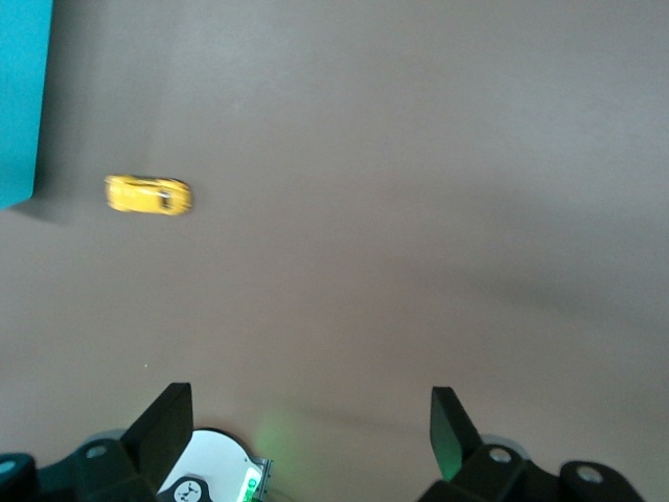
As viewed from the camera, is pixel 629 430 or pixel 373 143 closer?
pixel 373 143

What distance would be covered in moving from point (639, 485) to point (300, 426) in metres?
0.574

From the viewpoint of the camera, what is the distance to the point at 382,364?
624mm

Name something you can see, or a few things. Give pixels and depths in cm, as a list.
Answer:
- yellow beetle car (150, 195): 55.5 cm

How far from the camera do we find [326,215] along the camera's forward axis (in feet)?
1.815

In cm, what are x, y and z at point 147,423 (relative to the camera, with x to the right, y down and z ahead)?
(-5.6, 5.0, 11.9)

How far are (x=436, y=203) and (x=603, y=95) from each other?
0.233 meters

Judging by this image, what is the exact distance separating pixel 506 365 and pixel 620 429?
0.223 meters

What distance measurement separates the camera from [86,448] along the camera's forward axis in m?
0.104

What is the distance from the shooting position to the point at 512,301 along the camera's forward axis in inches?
22.78

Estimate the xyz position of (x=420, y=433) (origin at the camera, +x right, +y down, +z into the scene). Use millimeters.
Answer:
(136, 293, 664)

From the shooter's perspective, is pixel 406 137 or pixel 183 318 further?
pixel 183 318

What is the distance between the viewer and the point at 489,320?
0.590 meters

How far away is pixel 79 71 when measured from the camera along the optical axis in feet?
1.678

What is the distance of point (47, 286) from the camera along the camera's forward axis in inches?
24.18

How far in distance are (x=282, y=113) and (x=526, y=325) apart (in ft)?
1.486

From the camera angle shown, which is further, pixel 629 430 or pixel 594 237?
pixel 629 430

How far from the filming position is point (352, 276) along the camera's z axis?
580 millimetres
